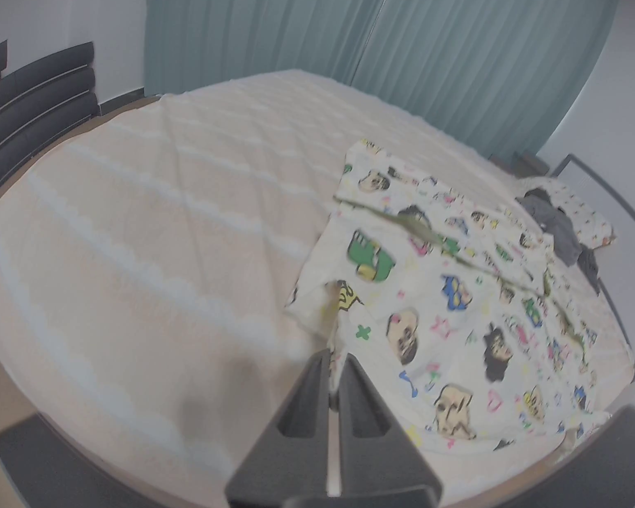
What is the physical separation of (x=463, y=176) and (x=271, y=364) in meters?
0.671

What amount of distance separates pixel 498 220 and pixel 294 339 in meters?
0.471

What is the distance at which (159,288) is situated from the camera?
124mm

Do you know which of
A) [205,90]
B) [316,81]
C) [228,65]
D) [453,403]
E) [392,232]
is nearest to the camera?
[453,403]

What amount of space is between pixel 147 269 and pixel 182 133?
230mm

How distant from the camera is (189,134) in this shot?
0.826 ft

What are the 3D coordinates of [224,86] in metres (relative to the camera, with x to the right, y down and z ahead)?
(-0.253, -0.435, 0.443)

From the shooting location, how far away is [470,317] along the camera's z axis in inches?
7.08

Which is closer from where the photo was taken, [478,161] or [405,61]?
[478,161]

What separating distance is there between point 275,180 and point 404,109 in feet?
4.838

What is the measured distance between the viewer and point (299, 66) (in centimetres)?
109.8

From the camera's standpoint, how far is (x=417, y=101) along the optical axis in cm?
114.6

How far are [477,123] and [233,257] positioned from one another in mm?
1872

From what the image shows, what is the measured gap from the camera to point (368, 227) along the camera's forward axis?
21.8 centimetres

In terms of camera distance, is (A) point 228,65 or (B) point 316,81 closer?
(B) point 316,81

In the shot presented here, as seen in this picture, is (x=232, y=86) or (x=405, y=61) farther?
(x=405, y=61)

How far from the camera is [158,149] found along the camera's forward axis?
211 millimetres

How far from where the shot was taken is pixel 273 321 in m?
0.136

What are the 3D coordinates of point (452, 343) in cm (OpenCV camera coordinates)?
(11.6, 8.0, 15.8)

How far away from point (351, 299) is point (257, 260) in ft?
0.252

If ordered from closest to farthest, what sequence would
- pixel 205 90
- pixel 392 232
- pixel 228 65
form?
pixel 392 232 → pixel 205 90 → pixel 228 65

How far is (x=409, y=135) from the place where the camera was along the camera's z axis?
0.600 meters

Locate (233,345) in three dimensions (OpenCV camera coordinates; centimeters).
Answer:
(-5.1, 5.5, 11.9)
